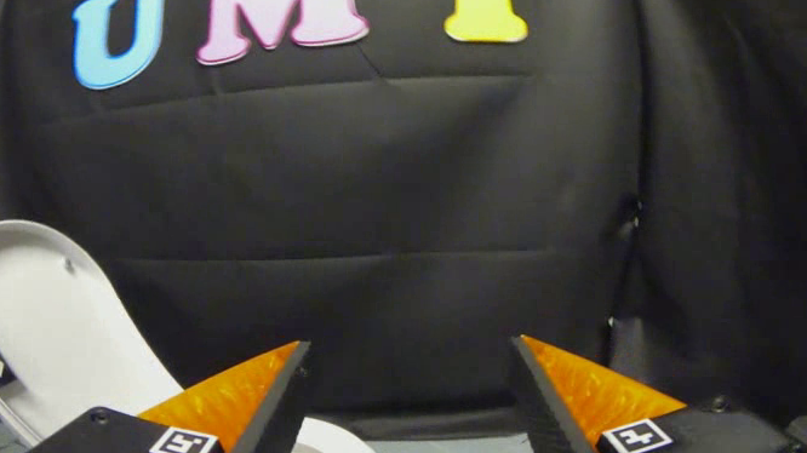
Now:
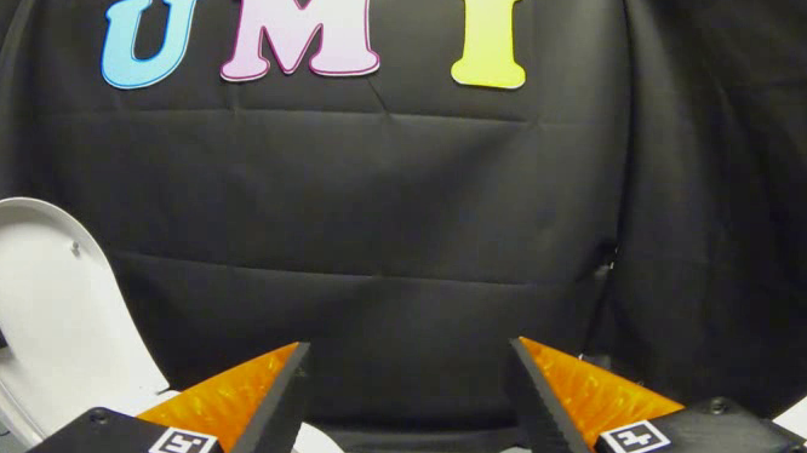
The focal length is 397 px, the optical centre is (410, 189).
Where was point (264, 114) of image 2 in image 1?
[250, 95]
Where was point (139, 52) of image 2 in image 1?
[112, 49]
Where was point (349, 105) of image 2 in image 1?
[339, 76]
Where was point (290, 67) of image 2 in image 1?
[271, 42]
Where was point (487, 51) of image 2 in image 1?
[482, 4]
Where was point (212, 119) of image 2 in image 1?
[196, 107]
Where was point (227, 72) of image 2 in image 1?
[205, 55]
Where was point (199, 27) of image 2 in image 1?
[170, 14]
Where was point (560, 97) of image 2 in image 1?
[565, 47]
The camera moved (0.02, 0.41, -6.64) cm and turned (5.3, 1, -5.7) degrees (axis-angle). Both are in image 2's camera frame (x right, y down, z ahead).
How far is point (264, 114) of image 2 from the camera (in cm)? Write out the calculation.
Same point in image 1: (250, 95)
Lens distortion: too large to triangulate
Estimated depth ≈ 83.5 cm
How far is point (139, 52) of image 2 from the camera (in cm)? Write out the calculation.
Same point in image 1: (112, 49)
Lens distortion: too large to triangulate
Estimated depth ≈ 82.5 cm
